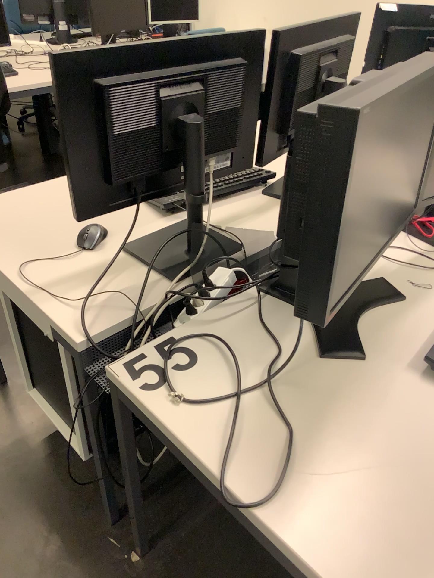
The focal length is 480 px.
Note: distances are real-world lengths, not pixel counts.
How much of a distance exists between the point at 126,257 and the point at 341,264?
55cm

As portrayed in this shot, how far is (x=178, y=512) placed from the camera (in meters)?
1.46

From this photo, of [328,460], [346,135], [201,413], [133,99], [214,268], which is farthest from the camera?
[214,268]

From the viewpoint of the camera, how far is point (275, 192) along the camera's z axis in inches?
64.1

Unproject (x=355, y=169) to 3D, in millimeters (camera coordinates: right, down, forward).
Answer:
(445, -364, 1541)

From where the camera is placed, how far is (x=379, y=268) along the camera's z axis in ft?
4.16

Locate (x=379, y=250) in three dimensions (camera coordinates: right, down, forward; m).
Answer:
(0.45, -0.09, 1.32)

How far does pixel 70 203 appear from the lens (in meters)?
1.13

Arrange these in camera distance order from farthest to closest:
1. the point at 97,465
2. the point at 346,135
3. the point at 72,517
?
the point at 72,517 > the point at 97,465 > the point at 346,135

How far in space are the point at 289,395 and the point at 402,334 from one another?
326mm

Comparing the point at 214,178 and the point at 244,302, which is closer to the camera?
the point at 244,302

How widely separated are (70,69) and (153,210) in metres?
0.61

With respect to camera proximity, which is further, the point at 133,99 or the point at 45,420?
the point at 45,420

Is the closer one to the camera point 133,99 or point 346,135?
point 346,135

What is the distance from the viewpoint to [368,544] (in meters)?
0.67

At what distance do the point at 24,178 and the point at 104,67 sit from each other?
8.50ft

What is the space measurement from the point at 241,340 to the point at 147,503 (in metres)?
0.77

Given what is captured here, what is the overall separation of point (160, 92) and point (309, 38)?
0.64 m

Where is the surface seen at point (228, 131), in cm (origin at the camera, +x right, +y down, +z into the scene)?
(3, -39, 123)

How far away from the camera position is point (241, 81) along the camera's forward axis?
1200mm

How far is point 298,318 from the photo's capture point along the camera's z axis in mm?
1012

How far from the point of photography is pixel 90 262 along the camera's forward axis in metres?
1.25

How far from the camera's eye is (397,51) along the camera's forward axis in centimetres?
193
